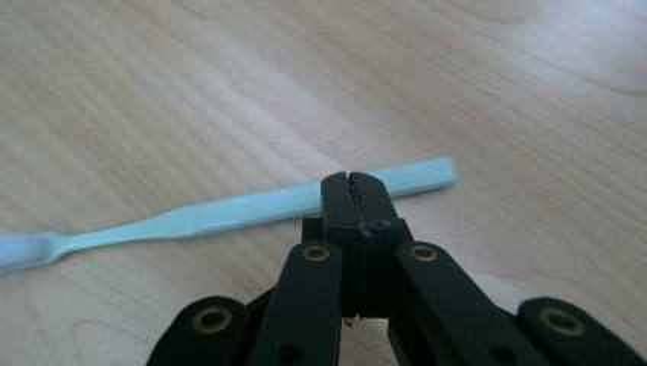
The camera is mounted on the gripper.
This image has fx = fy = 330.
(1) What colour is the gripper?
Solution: The gripper is black.
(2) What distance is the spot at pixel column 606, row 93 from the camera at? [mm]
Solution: 148 mm.
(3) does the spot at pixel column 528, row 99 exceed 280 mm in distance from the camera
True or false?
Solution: False.
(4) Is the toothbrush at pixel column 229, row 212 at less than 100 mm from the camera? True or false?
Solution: False.
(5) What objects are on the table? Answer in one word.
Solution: Toothbrush
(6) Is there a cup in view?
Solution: No, there is no cup in view.
